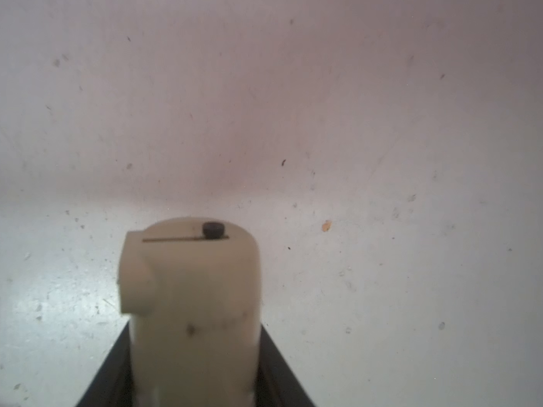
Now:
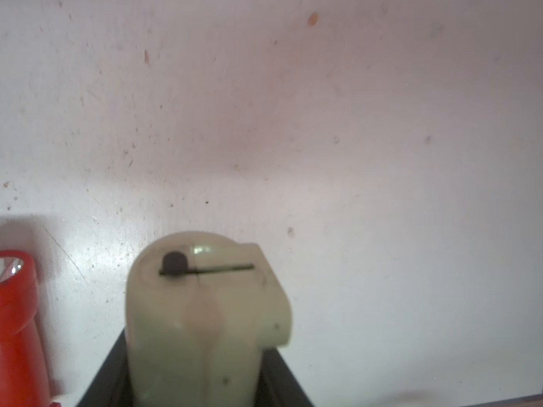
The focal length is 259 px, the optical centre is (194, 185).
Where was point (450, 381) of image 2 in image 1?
out of view
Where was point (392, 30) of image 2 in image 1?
[398, 235]
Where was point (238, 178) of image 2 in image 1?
hidden
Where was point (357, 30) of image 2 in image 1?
[364, 237]
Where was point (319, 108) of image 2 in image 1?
[325, 308]
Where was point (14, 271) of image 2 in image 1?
out of view
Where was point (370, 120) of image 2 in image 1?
[376, 315]
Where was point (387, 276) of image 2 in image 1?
out of view
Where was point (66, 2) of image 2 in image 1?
[82, 233]
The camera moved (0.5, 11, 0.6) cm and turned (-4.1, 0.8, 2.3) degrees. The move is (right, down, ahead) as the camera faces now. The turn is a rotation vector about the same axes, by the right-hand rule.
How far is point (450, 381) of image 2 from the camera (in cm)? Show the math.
Match in image 1: out of view, so can't triangulate
Depth by eye ≈ 25.3 cm
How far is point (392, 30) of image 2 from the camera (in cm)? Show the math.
Match in image 1: (398, 235)
Lens distortion: small, but non-square pixels can throw off triangulation
Depth by eye ≈ 17.4 cm
